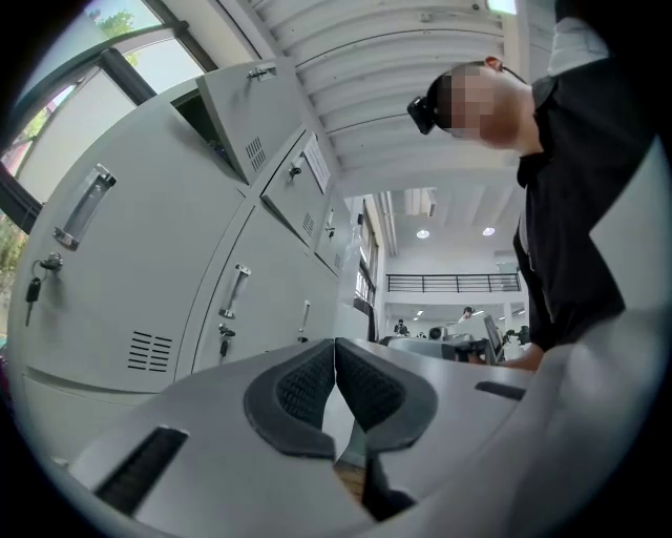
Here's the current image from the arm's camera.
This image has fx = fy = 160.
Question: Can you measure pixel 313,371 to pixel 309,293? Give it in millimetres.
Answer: ~484 millimetres

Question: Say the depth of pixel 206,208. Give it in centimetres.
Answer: ~23.8 centimetres

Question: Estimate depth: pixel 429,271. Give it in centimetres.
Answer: ~619.2 centimetres

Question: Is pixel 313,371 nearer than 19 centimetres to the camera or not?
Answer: Yes

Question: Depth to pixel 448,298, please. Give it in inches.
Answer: ~227.1 inches

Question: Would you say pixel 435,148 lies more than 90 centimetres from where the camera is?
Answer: Yes

